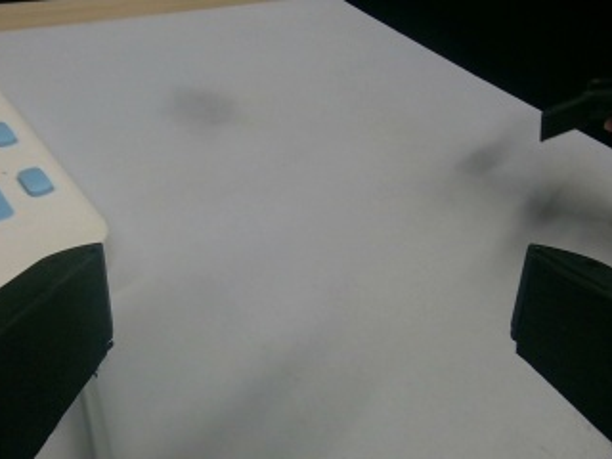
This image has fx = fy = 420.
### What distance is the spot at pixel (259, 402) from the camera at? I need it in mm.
That's 188 mm.

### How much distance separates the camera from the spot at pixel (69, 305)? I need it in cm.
I'd say 6.9 cm.

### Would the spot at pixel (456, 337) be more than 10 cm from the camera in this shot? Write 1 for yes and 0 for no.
1

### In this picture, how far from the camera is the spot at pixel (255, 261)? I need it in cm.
It's roughly 24.2 cm from the lens.

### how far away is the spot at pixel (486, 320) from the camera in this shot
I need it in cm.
It's about 26.8 cm away.

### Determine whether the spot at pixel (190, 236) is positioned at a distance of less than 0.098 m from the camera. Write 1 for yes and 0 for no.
0

